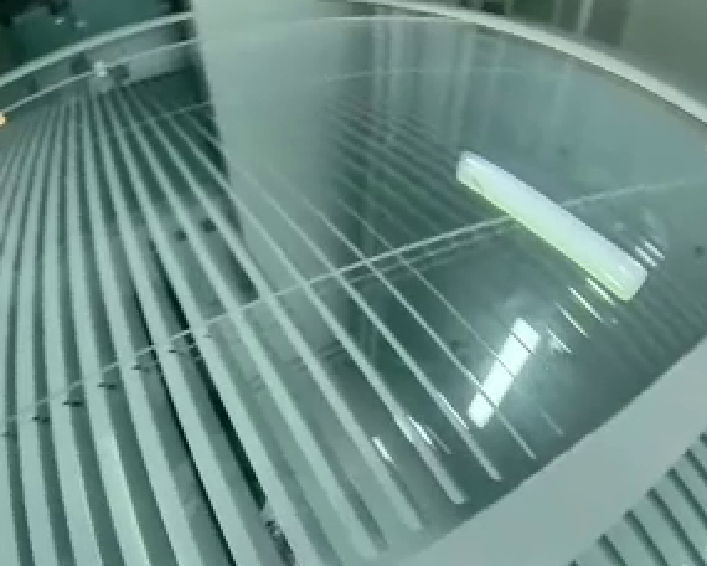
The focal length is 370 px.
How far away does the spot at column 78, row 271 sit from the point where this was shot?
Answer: About 9.6 inches
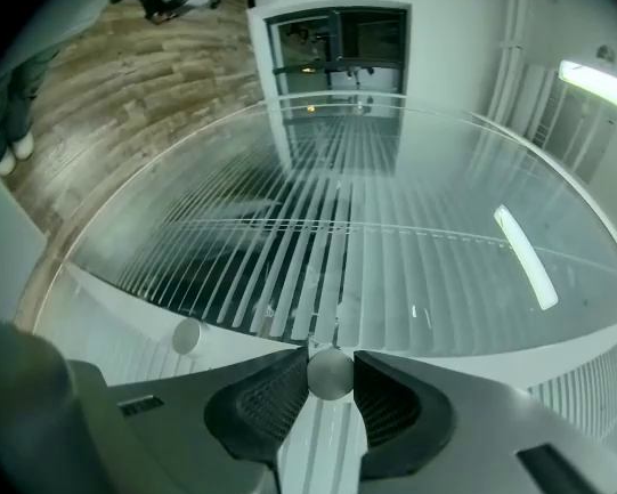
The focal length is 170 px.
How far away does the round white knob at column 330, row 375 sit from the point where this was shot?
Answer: About 3.5 inches
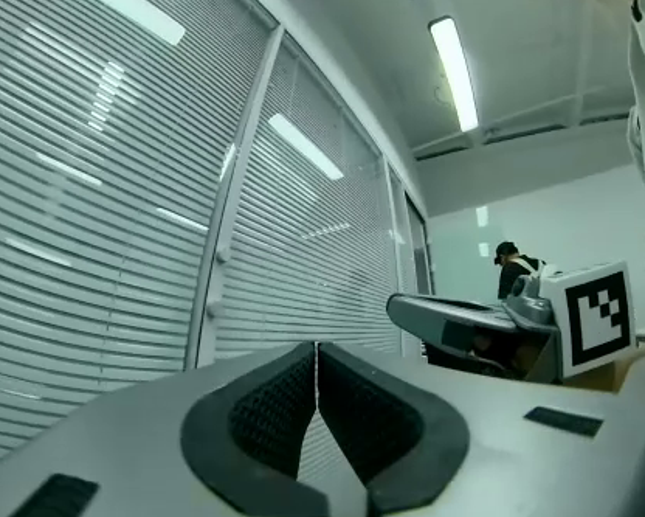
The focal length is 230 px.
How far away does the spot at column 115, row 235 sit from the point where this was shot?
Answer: About 12.8 inches
